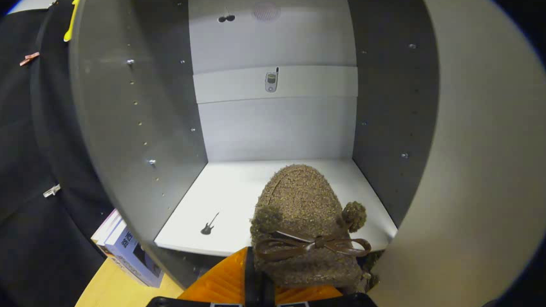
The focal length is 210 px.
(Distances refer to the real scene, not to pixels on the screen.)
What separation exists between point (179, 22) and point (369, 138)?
0.441m

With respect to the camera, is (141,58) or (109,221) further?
(109,221)

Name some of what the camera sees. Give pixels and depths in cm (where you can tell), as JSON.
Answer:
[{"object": "brown fuzzy shoe", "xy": [304, 221]}, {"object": "brown ribbon bow", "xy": [317, 245]}, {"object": "yellowish wood floor", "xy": [113, 306]}, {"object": "white bottom shelf", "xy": [229, 196], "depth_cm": 34.3}, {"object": "open shoe cabinet", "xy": [132, 112], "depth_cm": 22.3}]

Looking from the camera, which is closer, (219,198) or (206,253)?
(206,253)

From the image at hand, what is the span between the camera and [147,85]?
250 mm

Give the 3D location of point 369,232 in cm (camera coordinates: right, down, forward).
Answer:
(13.1, 11.8, 24.2)

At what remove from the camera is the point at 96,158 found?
0.164 meters

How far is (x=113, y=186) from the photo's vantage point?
0.186m

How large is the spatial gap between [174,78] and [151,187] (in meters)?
0.218

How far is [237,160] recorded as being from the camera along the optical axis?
1.572 ft

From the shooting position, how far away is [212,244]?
0.236 m

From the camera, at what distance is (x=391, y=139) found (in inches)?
10.73

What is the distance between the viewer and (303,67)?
377 mm

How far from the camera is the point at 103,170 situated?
0.566 feet

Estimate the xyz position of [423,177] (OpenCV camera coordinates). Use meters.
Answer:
(0.159, 0.028, 0.179)

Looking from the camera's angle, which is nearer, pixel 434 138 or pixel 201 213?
pixel 434 138

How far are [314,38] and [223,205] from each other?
1.270 feet

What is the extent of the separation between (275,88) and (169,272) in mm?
432
